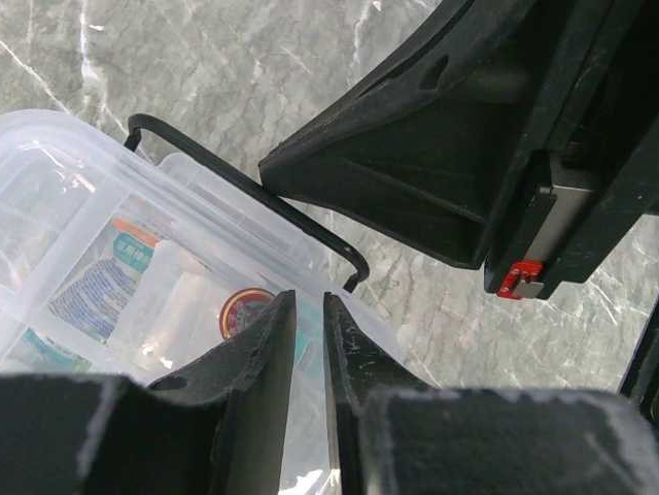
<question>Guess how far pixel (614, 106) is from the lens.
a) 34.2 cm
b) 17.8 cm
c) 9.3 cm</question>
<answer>c)</answer>
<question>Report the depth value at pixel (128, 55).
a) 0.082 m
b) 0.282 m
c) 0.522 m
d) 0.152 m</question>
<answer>b)</answer>
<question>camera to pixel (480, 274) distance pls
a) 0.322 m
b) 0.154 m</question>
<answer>a)</answer>
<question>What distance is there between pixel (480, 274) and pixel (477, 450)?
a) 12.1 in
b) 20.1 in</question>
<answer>a)</answer>
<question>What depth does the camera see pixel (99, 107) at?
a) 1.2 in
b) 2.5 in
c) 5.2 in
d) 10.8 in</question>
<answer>d)</answer>
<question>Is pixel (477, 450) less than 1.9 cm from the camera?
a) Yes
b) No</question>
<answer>b)</answer>
